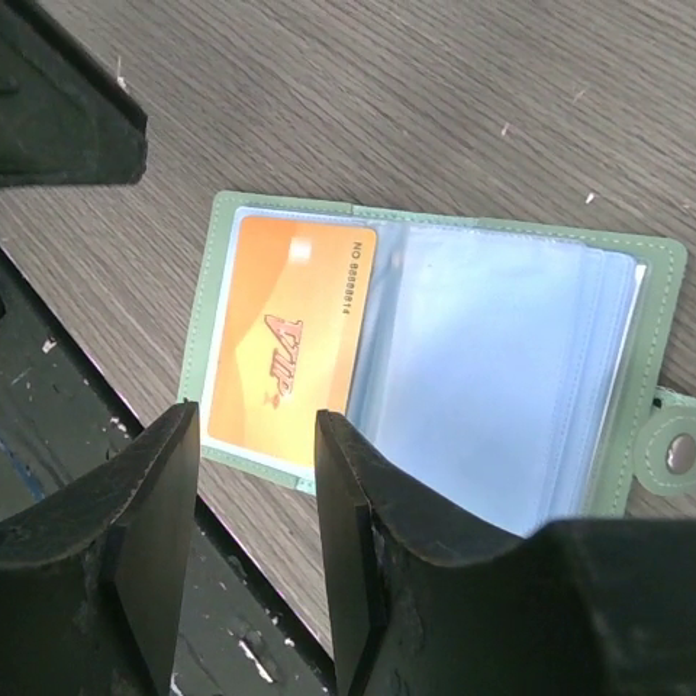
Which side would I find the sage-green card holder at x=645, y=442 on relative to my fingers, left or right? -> right
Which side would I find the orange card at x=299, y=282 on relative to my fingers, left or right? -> right
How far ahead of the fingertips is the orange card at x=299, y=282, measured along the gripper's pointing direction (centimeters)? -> around 8 cm
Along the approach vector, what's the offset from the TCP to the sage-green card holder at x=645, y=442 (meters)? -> around 0.01 m
